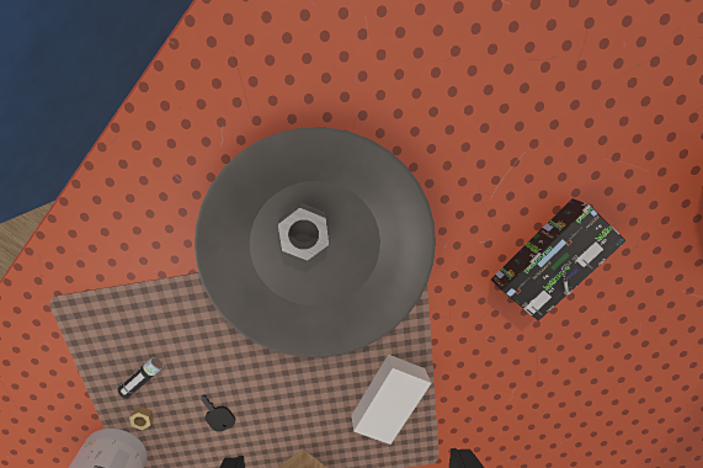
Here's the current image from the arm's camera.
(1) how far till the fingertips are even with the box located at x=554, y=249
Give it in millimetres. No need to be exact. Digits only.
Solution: 246
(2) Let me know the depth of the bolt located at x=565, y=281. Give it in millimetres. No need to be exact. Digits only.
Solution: 377
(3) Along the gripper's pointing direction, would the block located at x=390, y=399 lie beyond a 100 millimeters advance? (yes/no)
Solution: yes
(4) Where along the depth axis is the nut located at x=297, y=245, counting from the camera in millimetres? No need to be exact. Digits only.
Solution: 372
